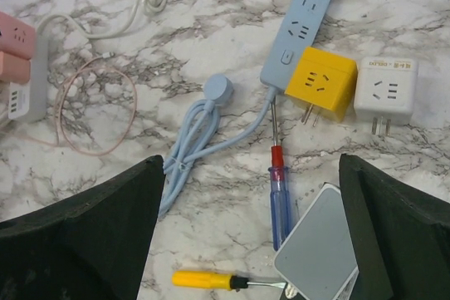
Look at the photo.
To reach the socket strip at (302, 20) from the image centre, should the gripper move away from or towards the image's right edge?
towards
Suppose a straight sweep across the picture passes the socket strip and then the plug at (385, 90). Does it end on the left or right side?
right
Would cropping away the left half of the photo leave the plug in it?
yes
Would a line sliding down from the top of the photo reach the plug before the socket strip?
no
